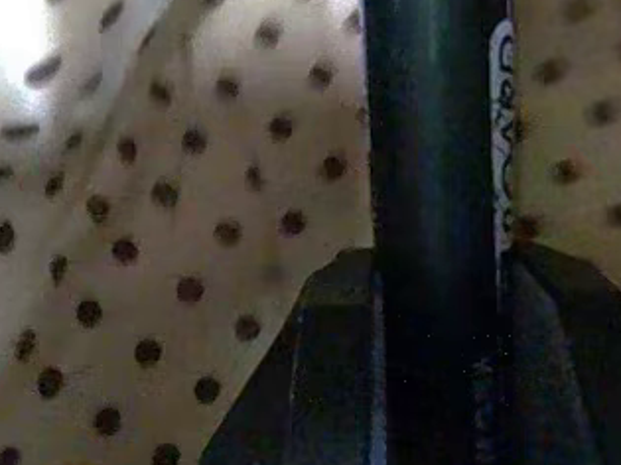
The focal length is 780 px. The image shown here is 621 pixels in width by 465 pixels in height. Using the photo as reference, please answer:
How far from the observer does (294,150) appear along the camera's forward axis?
0.111m

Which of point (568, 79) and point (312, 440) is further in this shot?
point (568, 79)

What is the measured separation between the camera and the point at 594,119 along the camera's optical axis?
0.334ft

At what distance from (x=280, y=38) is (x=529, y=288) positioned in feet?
0.161

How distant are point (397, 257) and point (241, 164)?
30 mm

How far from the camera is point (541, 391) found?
0.077 meters

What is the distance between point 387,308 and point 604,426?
33mm

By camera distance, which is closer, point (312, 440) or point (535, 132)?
point (312, 440)

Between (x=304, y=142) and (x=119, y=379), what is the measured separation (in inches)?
1.58

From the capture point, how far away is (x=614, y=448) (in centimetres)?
6.3

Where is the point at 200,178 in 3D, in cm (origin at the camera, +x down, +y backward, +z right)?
(-0.8, -11.1, -1.5)

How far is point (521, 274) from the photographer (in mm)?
89

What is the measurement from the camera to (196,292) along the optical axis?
0.365ft

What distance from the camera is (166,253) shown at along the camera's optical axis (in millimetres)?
110

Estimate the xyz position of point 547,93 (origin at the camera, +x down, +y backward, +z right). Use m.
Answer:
(-0.019, -0.104, 0.033)

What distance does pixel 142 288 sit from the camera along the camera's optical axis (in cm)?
10.9

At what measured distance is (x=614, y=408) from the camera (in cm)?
6.6

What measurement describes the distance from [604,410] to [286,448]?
1.09 inches

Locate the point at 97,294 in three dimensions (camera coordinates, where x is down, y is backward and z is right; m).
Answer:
(0.008, -0.107, -0.028)

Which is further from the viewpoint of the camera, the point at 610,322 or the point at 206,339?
the point at 206,339
